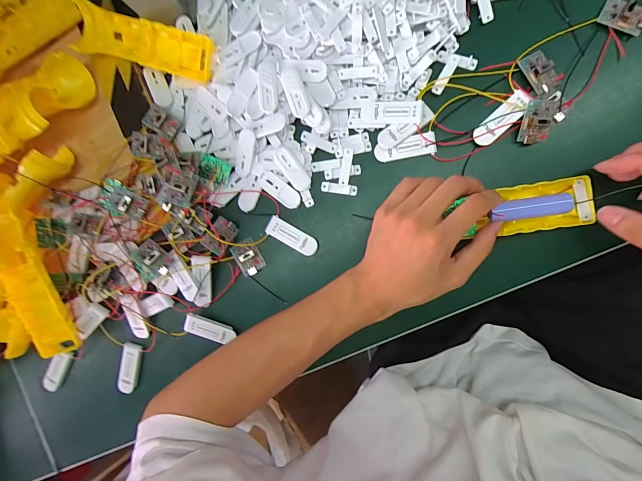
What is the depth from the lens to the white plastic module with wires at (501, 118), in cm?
29.9
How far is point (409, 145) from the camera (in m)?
0.31
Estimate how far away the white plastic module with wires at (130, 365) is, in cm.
38.3
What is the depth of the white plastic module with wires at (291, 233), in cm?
33.9
